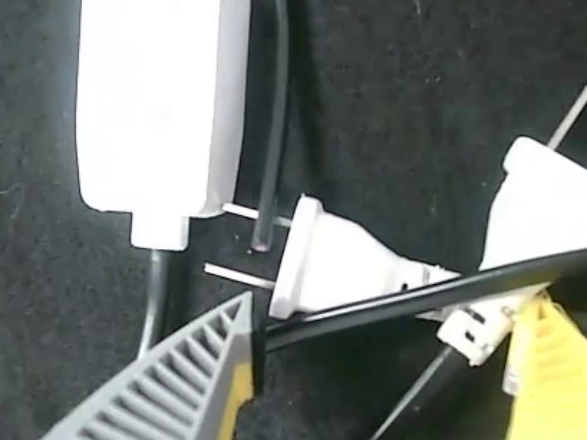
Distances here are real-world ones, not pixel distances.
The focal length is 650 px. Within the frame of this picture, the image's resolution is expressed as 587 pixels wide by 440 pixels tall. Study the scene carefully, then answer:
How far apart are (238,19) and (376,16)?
1.12 inches

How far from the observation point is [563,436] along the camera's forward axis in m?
0.090

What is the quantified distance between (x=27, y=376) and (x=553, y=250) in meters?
0.118

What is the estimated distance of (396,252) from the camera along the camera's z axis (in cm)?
13.2

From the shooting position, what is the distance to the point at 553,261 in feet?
0.367

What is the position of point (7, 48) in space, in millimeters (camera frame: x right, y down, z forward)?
(-69, -41, 157)

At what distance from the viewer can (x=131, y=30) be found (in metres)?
0.126

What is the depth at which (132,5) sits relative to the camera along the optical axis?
0.126 metres

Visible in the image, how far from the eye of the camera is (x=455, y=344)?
12.1 cm

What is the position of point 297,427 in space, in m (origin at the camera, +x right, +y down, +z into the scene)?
(0.001, 0.043, 0.136)

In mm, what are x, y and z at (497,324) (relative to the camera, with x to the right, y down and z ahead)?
(37, 19, 118)

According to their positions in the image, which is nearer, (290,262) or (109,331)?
(290,262)

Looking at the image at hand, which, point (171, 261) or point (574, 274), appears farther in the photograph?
point (171, 261)

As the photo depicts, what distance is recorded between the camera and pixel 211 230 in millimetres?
142

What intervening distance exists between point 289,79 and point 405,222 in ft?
0.129

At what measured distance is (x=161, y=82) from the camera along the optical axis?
12.6 cm

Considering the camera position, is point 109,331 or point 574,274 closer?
point 574,274

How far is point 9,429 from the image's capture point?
15.3 cm

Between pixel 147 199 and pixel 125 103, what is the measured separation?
0.063ft

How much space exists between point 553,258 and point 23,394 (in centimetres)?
11.9
